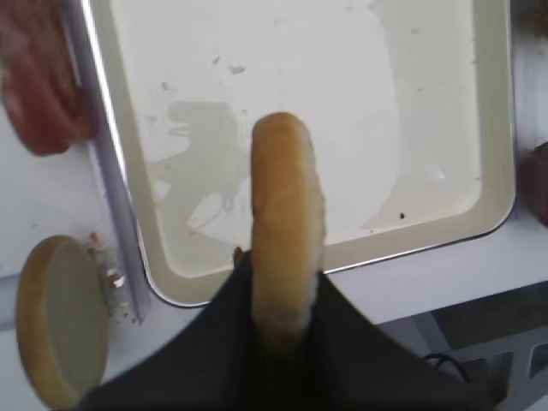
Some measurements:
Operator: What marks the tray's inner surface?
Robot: scattered small brown specks
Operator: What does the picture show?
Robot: A blurry, golden-brown, bread-like item is seen close up over a pale tray dotted with crumbs, with other food-like items around it on a white surface.
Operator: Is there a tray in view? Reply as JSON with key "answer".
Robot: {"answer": "yes"}
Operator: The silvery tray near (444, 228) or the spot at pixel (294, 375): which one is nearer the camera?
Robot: the spot at pixel (294, 375)
